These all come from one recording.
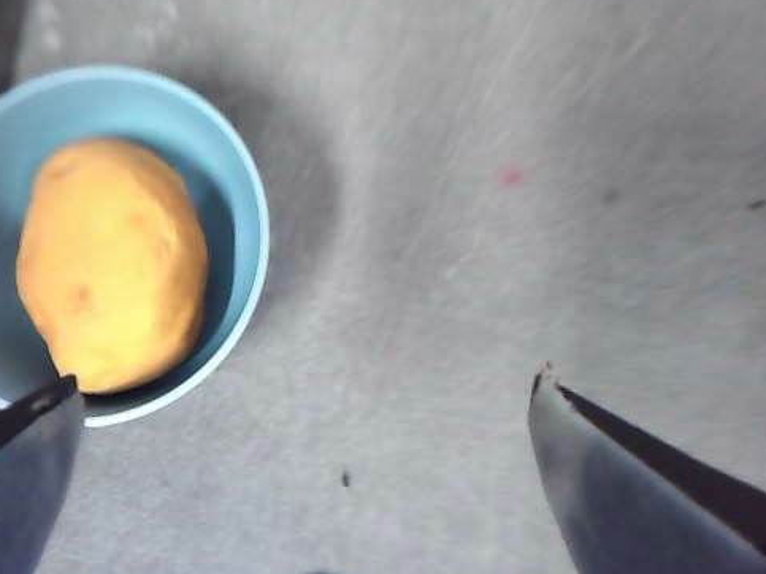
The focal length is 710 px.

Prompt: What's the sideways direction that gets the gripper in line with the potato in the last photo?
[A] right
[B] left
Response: B

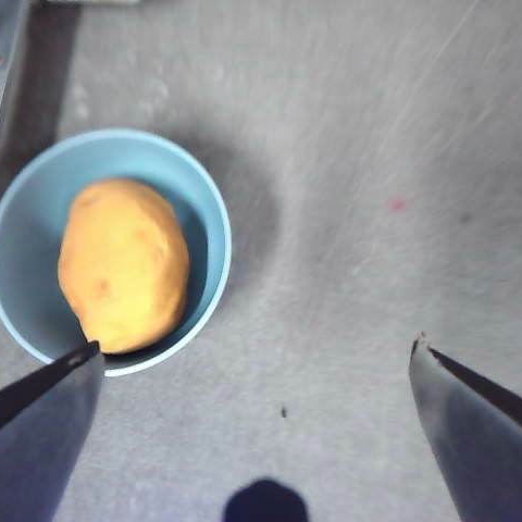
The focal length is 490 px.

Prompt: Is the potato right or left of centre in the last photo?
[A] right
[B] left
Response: B

